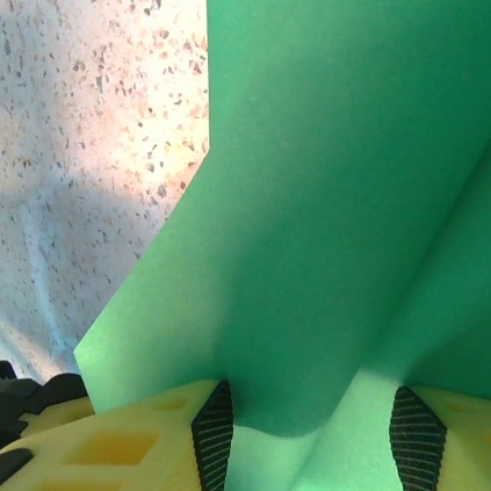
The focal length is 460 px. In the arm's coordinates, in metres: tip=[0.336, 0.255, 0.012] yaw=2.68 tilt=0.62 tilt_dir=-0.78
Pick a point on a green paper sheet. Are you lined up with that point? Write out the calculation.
Green paper sheet: at (358, 226)
Where the gripper would land if lowered vertically: (318, 403)
Offset right in the image ≈ 0.009 m
Offset up in the image ≈ 0.039 m
Image right, in the arm's axes = (cos(yaw), sin(yaw)) = (cos(2.68), sin(2.68)) = (-0.895, 0.445)
Image up, in the arm's axes = (-sin(yaw), cos(yaw)) = (-0.445, -0.895)
Move = offset right × image right + offset up × image up = 0.009 × (-0.895, 0.445) + 0.039 × (-0.445, -0.895) = (-0.025, -0.031) m
Goal = tip + move = (0.336, 0.255) + (-0.025, -0.031) = (0.311, 0.224) m
Distance to move = √((-0.025)² + (-0.031)²) = 0.040 m
Lined up (within 0.02 m)? 0.040 ≥ 0.02, so no
